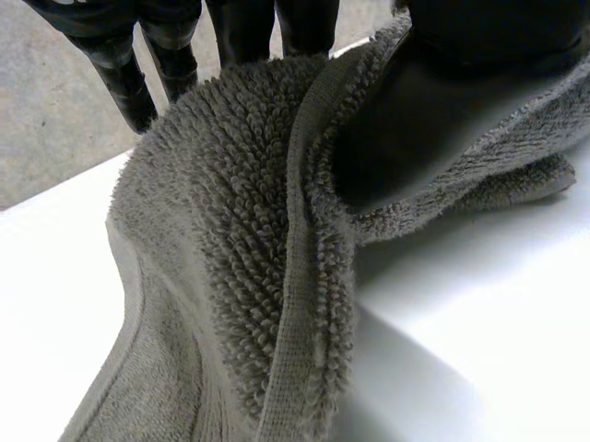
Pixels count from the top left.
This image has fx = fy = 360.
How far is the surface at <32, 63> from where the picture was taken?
I'd estimate 58.8 centimetres.
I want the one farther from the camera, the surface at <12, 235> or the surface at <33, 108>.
Probably the surface at <33, 108>.
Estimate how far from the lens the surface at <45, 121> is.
Its depth is about 61.9 centimetres.
